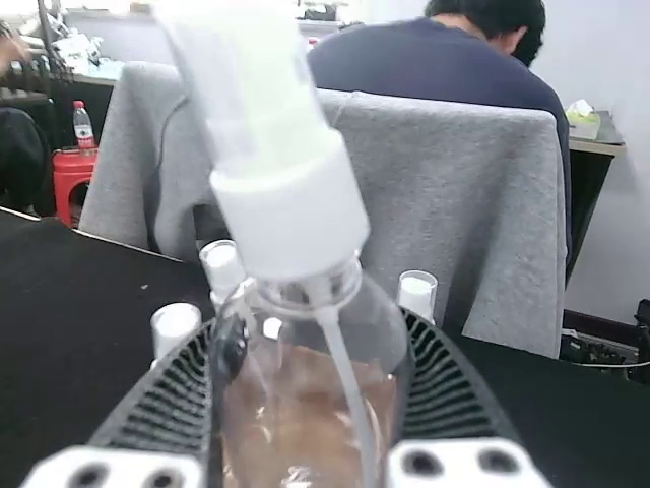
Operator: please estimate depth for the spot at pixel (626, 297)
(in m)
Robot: Around 1.677 m.
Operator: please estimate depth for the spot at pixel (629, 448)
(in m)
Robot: Around 0.296 m.
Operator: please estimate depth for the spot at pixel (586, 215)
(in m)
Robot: Around 1.505 m.
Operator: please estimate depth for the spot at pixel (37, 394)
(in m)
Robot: Around 0.325 m.
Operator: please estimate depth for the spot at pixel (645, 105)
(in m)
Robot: Around 1.525 m.
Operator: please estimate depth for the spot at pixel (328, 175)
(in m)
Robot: Around 0.082 m.
